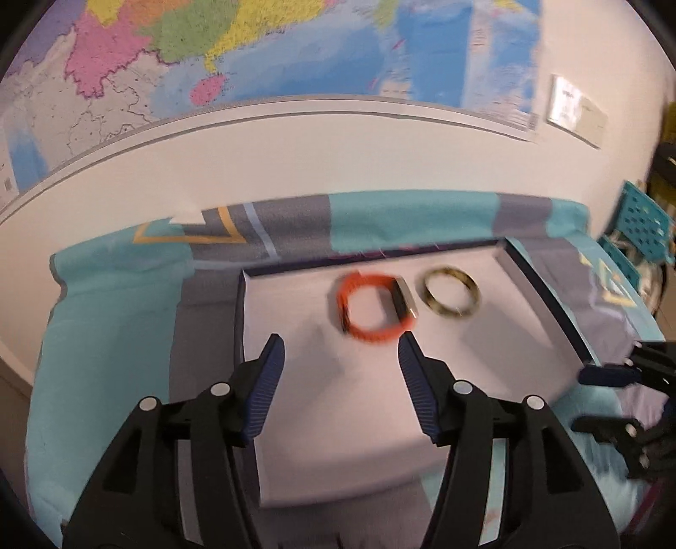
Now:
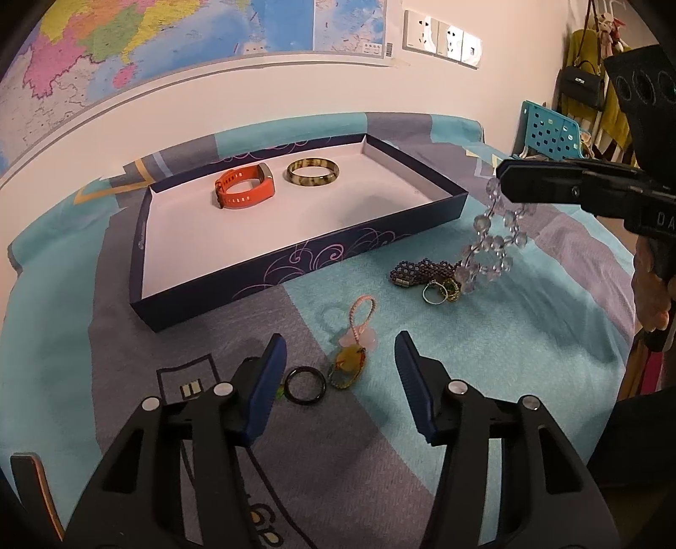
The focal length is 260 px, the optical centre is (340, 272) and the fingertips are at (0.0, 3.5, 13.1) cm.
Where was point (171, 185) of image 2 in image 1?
[273, 270]
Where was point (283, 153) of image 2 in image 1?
[417, 253]
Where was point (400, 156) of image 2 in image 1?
[537, 284]
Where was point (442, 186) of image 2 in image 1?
[574, 344]
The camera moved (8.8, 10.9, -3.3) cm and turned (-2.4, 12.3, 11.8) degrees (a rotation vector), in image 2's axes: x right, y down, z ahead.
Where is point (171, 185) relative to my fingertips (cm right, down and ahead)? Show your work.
Same point in image 1: (273, 270)
Lens distortion: too large to triangulate
Depth: about 24.0 cm
Right of the camera: about -19.4 cm
Down from the camera: about -10.0 cm
From the fingertips = (right, down, depth) - fingertips = (-19.4, -10.0, 24.0) - (0.0, 3.5, 13.1) = (-19.4, -13.5, 10.9) cm
Would the fingertips close on that exact spot? no
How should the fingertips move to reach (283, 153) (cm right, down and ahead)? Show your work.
Same point in image 1: (417, 253)
Lens distortion: too large to triangulate
Depth: about 29.5 cm
Right of the camera: about -7.1 cm
Down from the camera: about -14.8 cm
From the fingertips = (right, down, depth) - fingertips = (-7.1, -14.8, 29.5) - (0.0, 3.5, 13.1) = (-7.1, -18.3, 16.4) cm
Would the fingertips close on that exact spot? no
